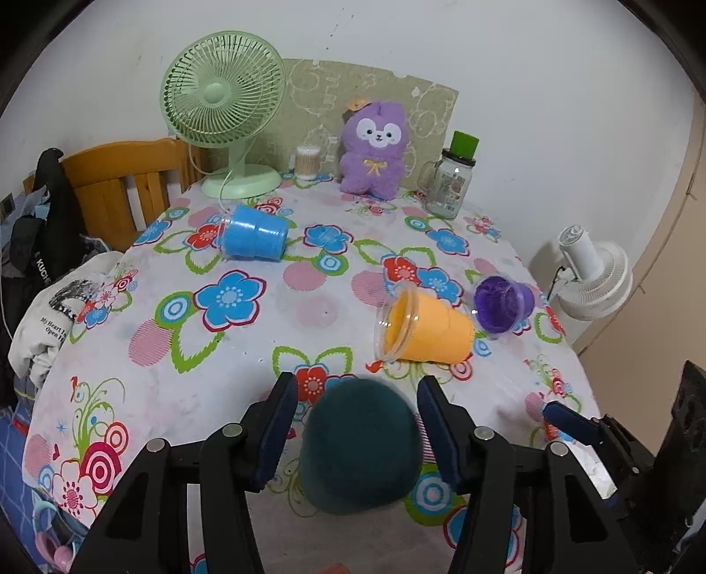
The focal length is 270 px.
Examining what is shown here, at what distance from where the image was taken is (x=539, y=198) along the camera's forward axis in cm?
61.4

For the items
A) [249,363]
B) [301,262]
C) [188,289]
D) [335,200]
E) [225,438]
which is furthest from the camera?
[335,200]

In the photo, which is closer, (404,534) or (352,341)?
(404,534)

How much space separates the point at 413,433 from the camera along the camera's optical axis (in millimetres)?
106

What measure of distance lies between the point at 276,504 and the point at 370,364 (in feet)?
0.508

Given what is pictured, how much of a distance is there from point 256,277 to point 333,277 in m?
0.095

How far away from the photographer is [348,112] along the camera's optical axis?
486 mm

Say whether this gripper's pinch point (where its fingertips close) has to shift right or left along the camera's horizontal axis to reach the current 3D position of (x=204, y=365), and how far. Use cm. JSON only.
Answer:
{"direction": "left", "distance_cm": 14.0}

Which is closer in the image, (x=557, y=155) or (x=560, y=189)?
(x=557, y=155)

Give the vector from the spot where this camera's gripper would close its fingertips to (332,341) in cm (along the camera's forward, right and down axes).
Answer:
(13.8, -2.2, -0.1)

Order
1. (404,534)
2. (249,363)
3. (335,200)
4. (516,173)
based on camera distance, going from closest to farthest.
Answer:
(404,534) → (249,363) → (335,200) → (516,173)

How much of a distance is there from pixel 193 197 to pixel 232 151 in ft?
0.394

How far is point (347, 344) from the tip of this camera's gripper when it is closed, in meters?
0.139

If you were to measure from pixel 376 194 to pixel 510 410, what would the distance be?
46.6 centimetres

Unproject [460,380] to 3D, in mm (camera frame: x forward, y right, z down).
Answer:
(259, 108, 75)

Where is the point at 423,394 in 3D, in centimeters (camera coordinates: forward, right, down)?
(10.9, 2.9, 3.7)

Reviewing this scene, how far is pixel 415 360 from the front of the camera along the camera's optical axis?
0.809 ft

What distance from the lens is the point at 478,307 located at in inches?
12.89

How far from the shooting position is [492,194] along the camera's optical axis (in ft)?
2.046

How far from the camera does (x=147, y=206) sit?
561 mm

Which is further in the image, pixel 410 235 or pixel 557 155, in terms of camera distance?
pixel 557 155

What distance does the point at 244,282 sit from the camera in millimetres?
305

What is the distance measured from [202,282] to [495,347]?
0.366 meters

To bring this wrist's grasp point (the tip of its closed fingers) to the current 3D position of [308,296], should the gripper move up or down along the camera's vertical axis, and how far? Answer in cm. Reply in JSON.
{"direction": "up", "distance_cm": 4.7}

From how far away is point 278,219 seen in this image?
313mm

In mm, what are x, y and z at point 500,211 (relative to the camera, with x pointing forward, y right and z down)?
(658, 411, -274)

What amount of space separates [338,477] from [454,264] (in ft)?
1.251
